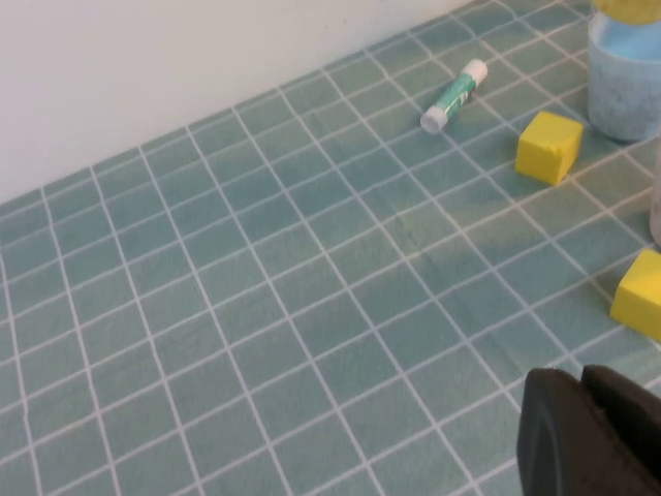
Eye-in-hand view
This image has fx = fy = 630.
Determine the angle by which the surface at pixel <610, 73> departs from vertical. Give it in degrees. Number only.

10

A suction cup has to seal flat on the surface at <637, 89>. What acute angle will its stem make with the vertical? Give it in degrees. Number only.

79

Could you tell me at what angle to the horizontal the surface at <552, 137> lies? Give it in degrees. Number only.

1

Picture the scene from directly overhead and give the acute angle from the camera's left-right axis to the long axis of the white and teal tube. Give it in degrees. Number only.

49

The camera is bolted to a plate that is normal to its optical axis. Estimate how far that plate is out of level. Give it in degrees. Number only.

40

